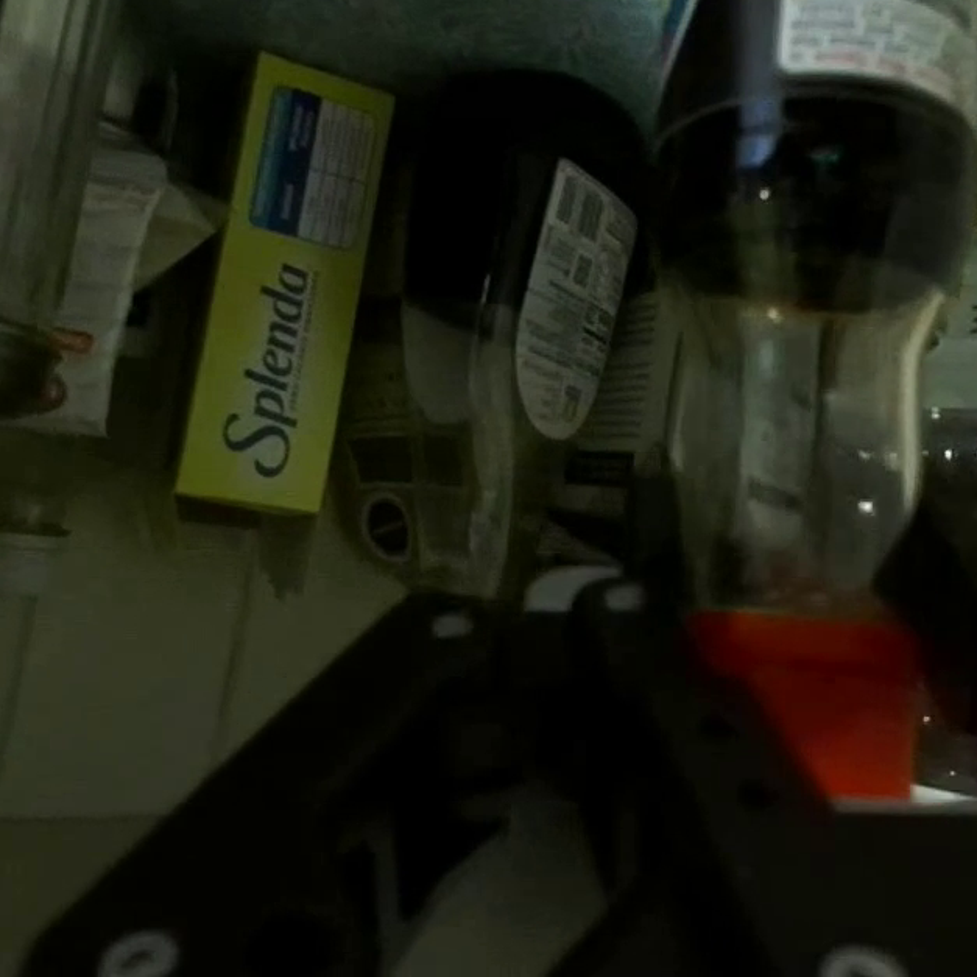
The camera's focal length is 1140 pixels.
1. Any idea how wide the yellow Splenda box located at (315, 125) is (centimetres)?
I'd say 4.4 cm.
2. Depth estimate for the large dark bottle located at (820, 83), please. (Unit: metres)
The depth is 0.138 m.
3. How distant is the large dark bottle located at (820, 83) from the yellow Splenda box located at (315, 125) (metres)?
I'd say 0.267 m.
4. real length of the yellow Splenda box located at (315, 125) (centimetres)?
close to 14.4 cm
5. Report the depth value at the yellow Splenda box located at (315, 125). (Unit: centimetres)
It's roughly 37.4 cm from the lens.
